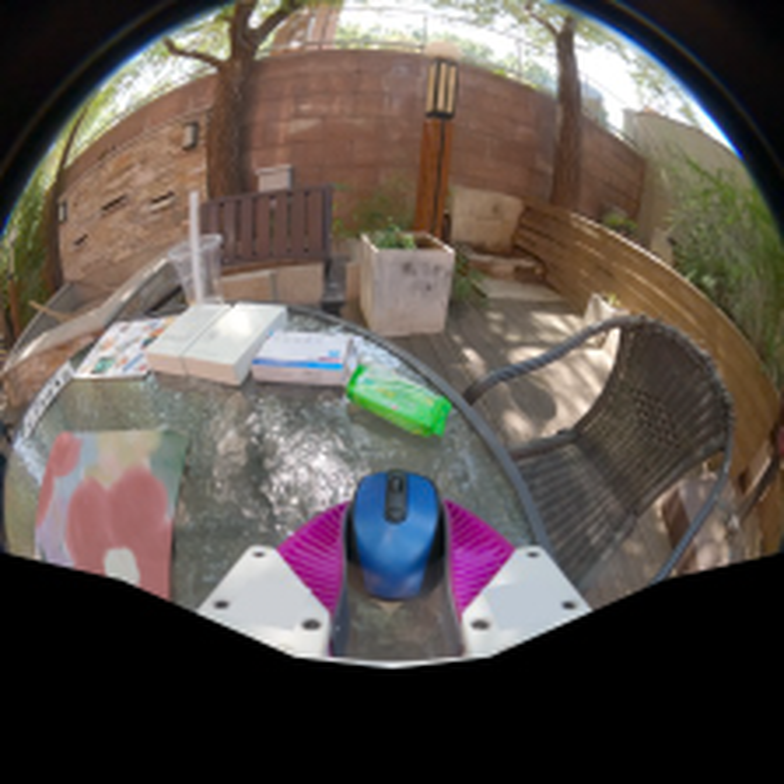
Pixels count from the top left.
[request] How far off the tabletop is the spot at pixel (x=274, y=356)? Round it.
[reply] 2 cm
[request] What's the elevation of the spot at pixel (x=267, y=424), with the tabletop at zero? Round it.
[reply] 0 cm
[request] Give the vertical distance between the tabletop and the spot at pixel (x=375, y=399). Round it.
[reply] 2 cm
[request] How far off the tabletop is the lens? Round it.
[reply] 20 cm
